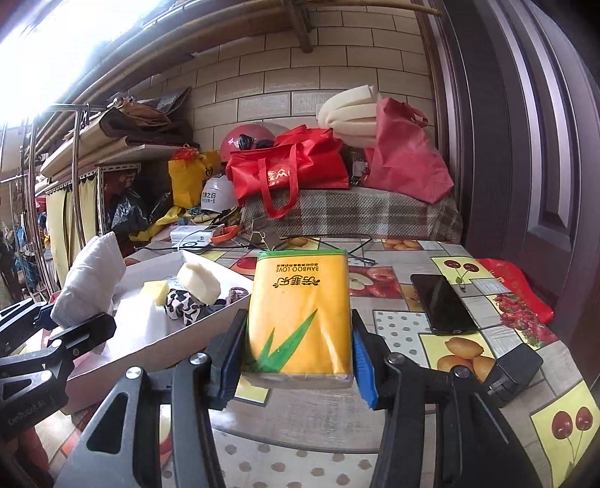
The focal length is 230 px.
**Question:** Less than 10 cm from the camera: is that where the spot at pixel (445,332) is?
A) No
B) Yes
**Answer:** A)

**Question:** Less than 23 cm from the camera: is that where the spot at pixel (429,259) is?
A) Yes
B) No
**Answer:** B)

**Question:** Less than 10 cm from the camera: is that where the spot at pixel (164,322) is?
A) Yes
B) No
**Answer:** B)

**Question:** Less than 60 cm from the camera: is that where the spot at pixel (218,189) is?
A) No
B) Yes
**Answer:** A)

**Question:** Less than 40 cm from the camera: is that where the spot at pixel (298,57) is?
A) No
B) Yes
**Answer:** A)

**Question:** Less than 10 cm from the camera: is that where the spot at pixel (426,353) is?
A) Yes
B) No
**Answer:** B)

